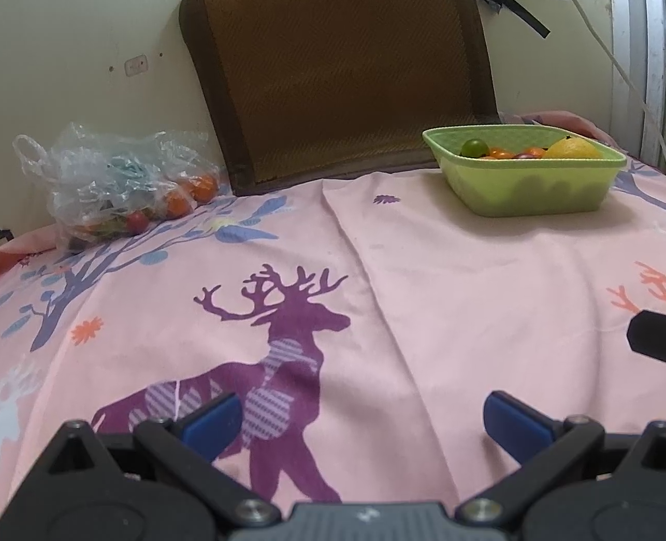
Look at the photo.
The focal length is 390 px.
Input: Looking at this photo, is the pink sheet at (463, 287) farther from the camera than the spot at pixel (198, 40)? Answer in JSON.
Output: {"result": false}
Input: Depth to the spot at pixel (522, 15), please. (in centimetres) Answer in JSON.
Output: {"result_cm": 43}
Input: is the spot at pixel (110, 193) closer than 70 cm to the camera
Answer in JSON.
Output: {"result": true}
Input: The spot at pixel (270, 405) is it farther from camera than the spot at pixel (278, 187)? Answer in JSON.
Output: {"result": false}
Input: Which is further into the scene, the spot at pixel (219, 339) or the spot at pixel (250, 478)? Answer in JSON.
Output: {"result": "spot at pixel (219, 339)"}
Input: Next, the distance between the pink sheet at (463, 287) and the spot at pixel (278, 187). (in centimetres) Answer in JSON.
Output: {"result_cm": 29}
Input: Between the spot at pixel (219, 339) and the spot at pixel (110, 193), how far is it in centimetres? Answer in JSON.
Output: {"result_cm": 30}
